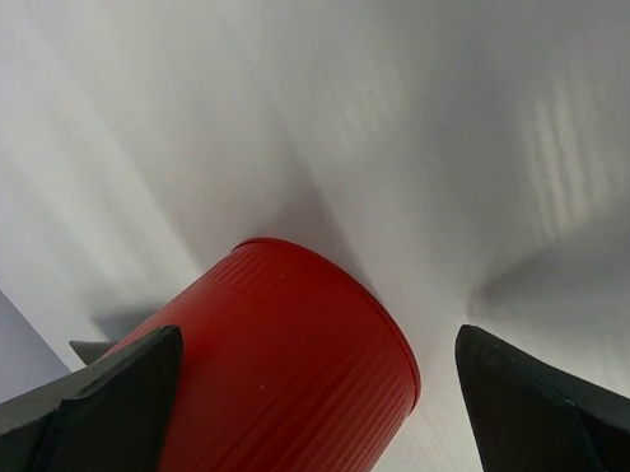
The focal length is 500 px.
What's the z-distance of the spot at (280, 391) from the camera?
0.147 metres
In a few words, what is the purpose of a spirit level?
Checking whether a surface is level
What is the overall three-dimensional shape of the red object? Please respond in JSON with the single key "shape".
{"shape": "cylinder"}
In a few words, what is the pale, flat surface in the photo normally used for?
Supporting objects placed on it
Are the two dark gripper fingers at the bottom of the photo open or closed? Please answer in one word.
Open
